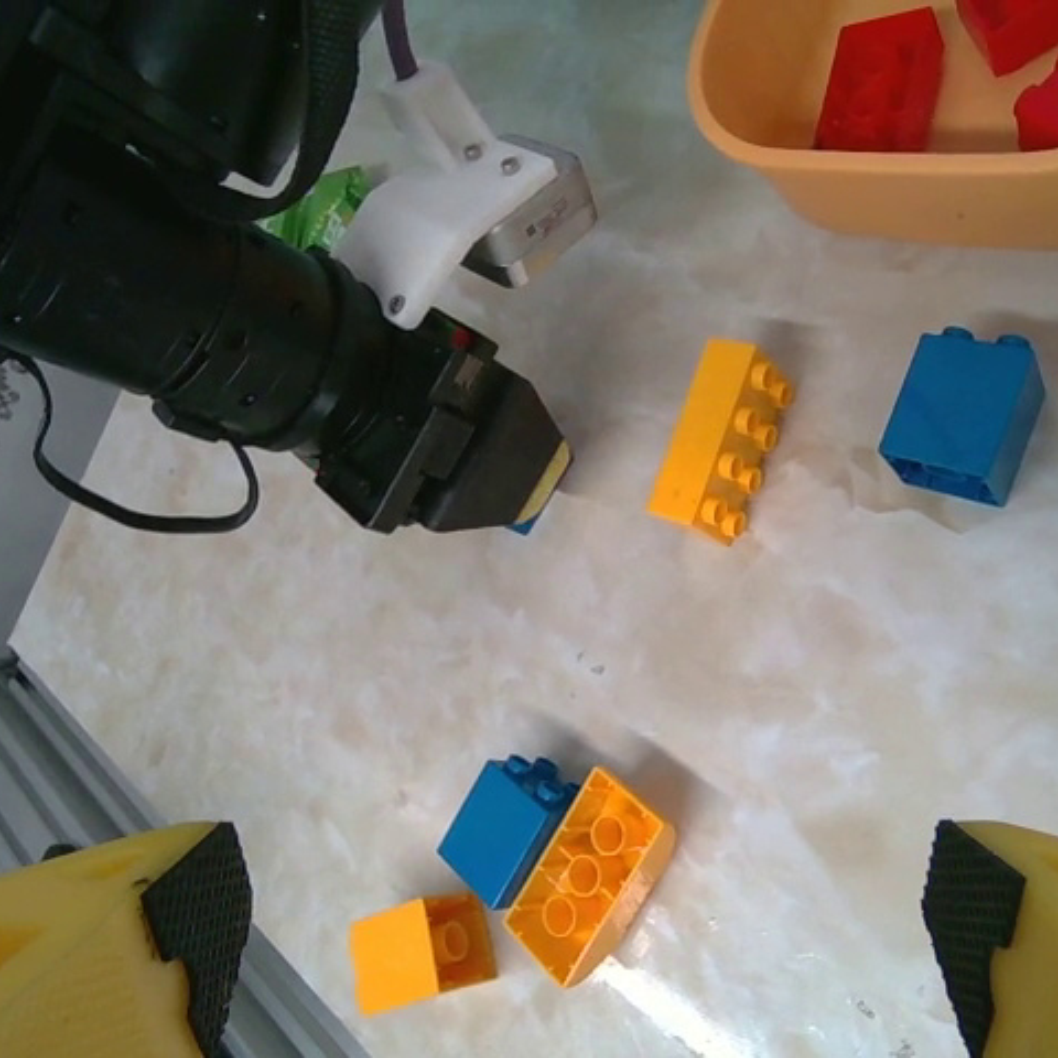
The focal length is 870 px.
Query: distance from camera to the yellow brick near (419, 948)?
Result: about 29.6 centimeters
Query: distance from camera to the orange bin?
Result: about 30.6 centimeters
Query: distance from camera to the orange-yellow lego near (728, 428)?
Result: about 28.3 centimeters
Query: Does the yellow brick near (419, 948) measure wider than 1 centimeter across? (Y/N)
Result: Y
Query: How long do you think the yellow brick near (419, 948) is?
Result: about 4.9 centimeters
